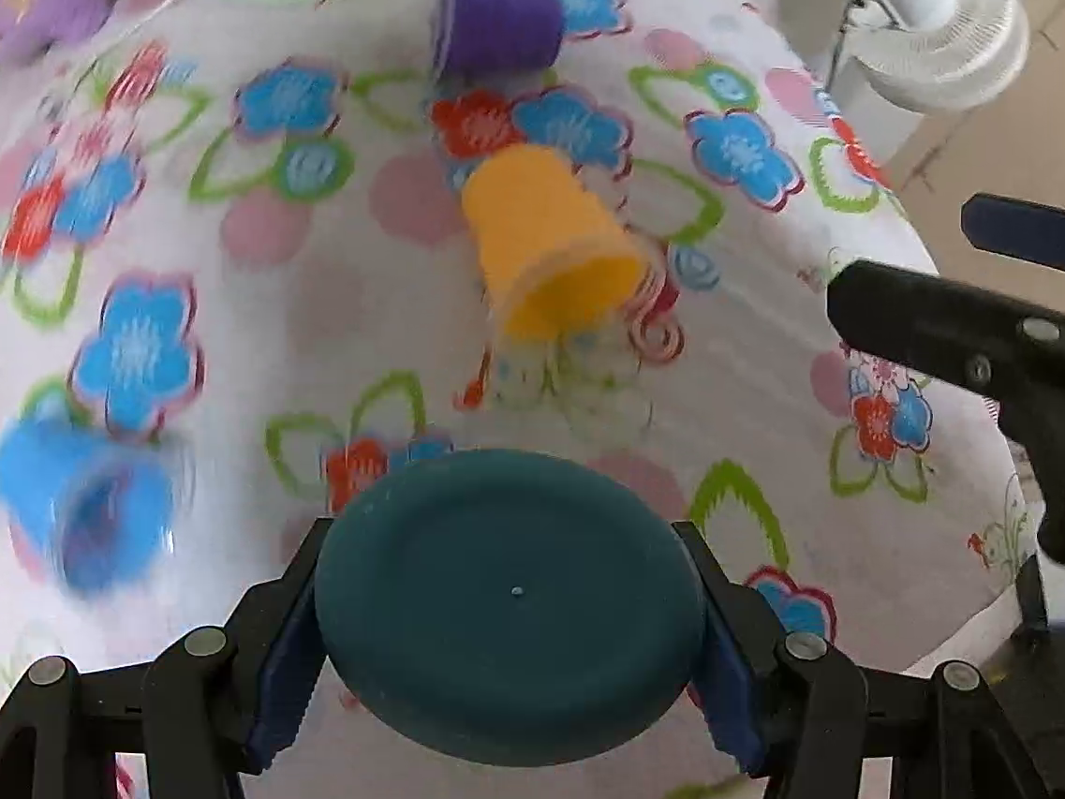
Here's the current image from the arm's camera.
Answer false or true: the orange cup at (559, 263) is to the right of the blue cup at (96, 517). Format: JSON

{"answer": "true"}

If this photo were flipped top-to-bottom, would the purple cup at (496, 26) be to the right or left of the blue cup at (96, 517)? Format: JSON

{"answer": "right"}

